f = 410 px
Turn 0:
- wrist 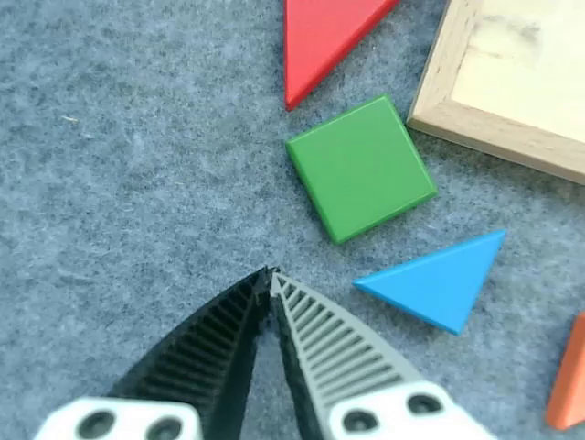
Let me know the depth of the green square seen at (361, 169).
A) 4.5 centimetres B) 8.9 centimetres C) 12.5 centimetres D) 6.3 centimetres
C
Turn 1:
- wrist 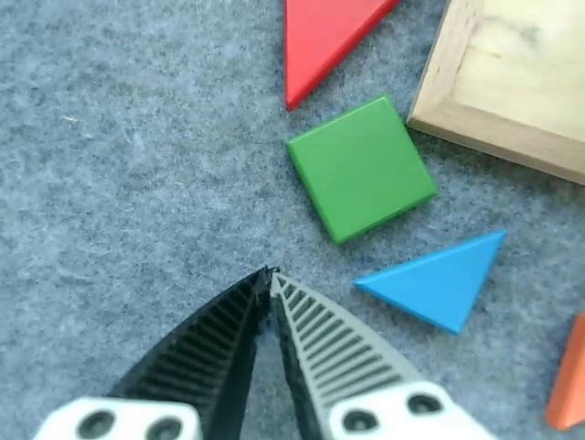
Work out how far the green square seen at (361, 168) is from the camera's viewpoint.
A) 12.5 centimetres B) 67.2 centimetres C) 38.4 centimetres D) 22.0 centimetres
A
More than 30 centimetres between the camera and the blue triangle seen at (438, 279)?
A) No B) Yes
A
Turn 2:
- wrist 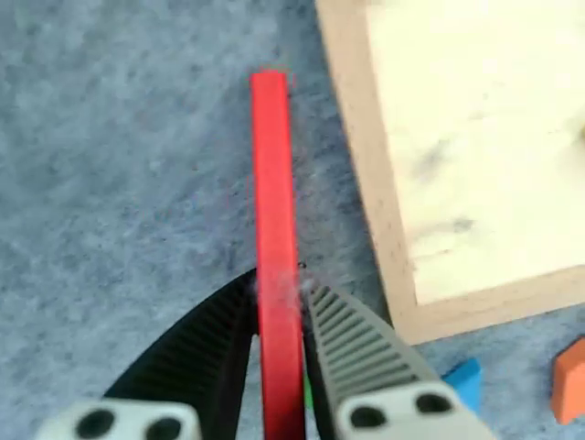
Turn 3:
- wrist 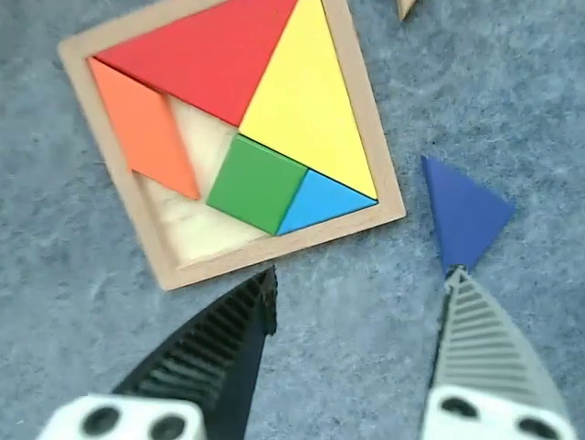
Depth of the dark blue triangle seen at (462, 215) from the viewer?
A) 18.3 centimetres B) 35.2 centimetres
A
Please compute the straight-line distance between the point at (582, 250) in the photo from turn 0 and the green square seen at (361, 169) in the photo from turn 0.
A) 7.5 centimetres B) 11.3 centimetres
A
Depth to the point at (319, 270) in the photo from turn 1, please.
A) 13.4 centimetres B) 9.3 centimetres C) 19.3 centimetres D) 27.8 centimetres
A
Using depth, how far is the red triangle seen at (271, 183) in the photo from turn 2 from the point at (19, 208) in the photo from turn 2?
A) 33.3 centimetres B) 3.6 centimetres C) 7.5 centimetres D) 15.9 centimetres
C
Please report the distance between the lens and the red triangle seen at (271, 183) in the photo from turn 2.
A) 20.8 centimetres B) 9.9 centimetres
B
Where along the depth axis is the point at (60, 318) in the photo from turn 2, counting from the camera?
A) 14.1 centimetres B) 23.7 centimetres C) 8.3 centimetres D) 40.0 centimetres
A
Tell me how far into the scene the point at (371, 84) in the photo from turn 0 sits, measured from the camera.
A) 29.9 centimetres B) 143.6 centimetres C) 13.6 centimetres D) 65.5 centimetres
C
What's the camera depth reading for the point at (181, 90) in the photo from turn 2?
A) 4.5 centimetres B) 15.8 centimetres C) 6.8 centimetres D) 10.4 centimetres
D
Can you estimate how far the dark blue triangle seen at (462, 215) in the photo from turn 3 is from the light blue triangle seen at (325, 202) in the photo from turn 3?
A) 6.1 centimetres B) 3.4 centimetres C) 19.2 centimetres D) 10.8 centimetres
A
